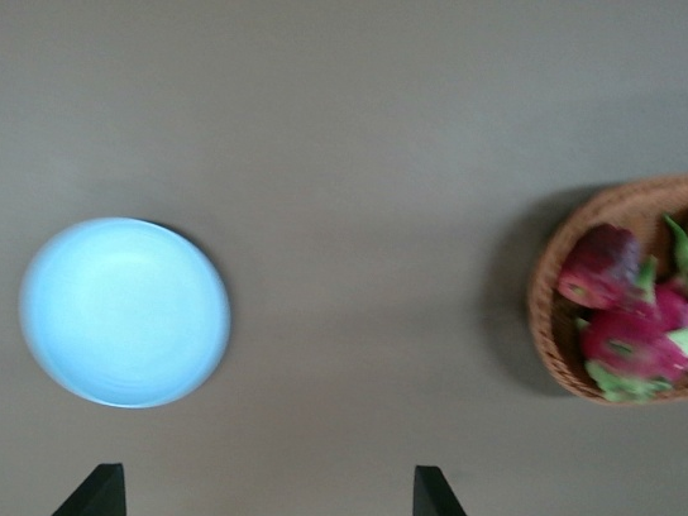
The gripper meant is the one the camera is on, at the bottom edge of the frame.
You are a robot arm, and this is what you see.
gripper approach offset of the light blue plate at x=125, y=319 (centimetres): 35.4
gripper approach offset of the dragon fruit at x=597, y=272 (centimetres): 30.7
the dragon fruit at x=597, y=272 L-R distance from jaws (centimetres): right 29.3
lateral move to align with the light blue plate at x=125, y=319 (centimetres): left 17.3
